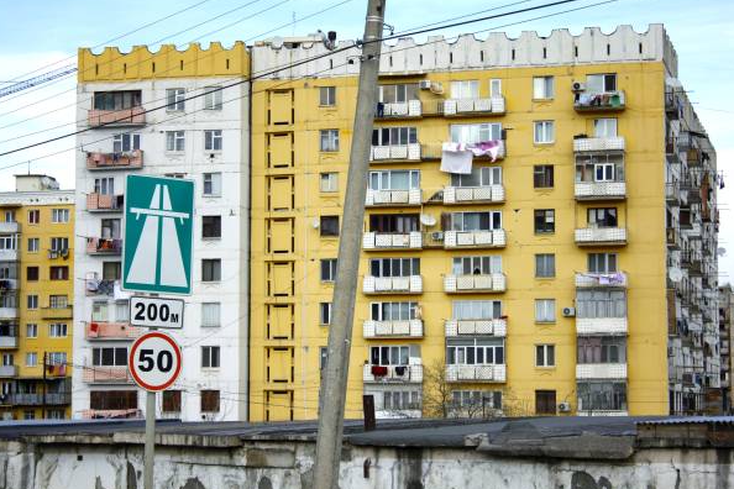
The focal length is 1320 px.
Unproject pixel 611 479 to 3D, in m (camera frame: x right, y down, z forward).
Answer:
(3.11, 3.00, 16.88)

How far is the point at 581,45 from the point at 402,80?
10.7 meters

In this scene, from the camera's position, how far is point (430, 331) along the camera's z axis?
77.5 meters

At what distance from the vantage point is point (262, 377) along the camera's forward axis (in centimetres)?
7944

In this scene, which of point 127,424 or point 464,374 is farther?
point 464,374

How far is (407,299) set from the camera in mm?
78130

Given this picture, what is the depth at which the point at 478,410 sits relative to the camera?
2909 inches

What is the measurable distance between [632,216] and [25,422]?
49347 millimetres

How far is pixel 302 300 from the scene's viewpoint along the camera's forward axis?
261 ft

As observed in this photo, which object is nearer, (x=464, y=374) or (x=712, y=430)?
(x=712, y=430)

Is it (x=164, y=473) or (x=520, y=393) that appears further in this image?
(x=520, y=393)

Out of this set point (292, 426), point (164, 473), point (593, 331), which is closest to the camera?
point (164, 473)

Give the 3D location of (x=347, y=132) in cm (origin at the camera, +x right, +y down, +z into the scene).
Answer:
(-114, -668, 7893)

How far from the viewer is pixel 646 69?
76.1 metres

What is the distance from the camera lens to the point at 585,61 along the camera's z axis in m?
76.6

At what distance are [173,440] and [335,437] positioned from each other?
9099 mm

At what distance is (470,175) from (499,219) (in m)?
3.10

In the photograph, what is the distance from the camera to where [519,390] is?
246 feet

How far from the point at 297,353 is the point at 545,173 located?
1819 cm

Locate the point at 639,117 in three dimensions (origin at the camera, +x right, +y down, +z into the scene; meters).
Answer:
(15.67, -7.28, 76.07)

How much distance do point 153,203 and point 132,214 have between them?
243 mm

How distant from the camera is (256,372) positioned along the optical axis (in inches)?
3137

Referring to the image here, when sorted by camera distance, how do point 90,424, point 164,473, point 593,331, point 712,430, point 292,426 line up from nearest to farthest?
point 712,430 → point 164,473 → point 292,426 → point 90,424 → point 593,331
